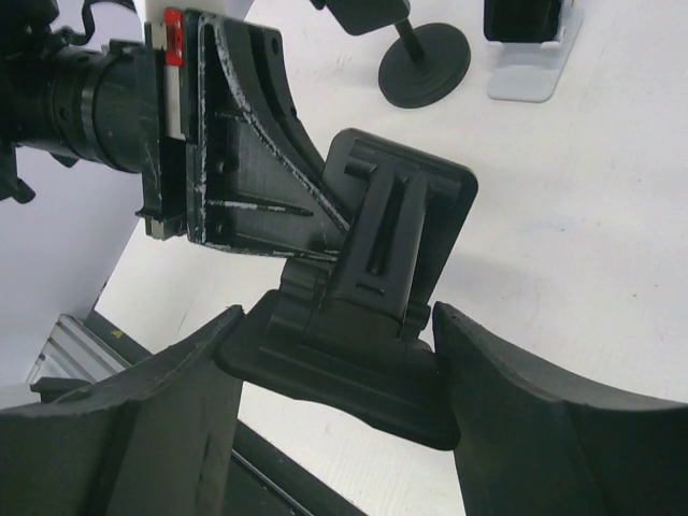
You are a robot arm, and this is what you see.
Suppose you drive the end effector forward by 80 centimetres. Would you still come up short of the pale flat-based stand near 529,70? Yes or no? No
gripper to the round-based stand near 426,63: go left or go right? Right
left or right for the pale flat-based stand near 529,70 Right
